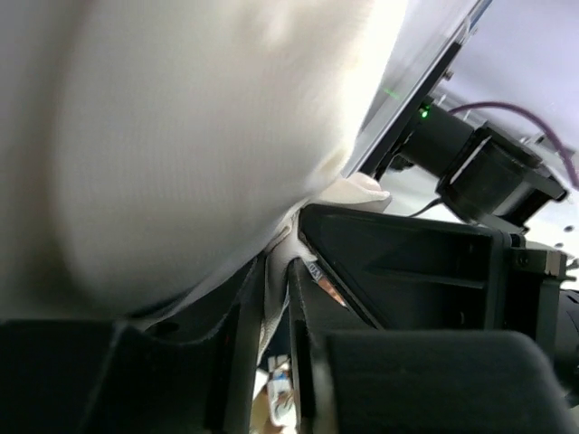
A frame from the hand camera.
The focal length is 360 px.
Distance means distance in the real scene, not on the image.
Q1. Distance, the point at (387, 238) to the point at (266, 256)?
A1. About 5.2 centimetres.

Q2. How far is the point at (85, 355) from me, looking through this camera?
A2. About 3.2 centimetres.

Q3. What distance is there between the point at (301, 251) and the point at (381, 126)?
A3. About 21.2 centimetres.

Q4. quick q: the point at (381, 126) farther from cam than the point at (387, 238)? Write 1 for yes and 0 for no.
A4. 1

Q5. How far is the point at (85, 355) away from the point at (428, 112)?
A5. About 38.0 centimetres.

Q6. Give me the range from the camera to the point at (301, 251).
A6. About 14.4 centimetres.

